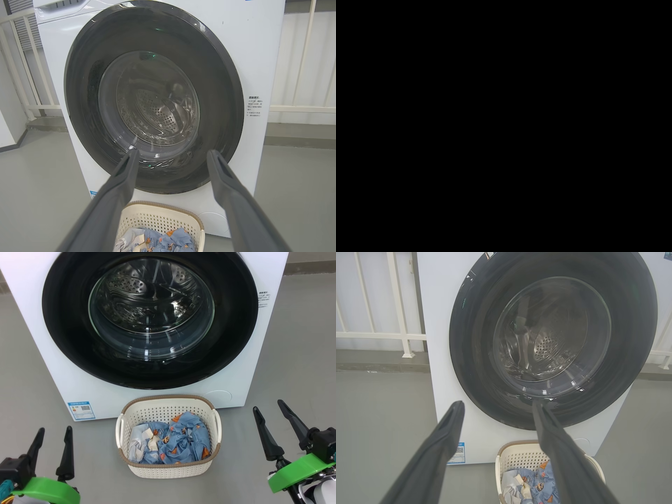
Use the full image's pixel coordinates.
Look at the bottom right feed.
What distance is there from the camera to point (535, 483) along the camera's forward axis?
21.48 inches

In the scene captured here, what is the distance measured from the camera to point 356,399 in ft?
2.903

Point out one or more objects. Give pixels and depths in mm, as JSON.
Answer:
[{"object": "clothes", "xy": [538, 483], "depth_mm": 536}, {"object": "door", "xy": [475, 357], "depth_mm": 397}, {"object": "white railing", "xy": [349, 334], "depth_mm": 1024}, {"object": "basket", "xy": [514, 462], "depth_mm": 580}]

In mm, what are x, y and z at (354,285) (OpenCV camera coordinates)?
(-833, -517, 903)

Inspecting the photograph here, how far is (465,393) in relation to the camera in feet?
1.389

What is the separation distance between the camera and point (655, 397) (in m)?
1.167

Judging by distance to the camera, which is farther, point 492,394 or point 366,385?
point 366,385

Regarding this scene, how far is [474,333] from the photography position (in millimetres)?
369

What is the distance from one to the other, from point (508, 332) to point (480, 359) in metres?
0.094

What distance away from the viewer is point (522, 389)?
0.494 meters

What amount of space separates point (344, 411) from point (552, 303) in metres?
1.013

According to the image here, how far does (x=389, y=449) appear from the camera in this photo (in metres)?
0.645

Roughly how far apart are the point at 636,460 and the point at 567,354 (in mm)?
580

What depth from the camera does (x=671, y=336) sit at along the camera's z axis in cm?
130.7

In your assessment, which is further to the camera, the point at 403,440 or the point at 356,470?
the point at 403,440

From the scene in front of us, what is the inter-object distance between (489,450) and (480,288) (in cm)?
48.3

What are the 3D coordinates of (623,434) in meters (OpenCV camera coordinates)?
(0.567, 0.272, 0.824)

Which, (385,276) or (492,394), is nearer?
(492,394)
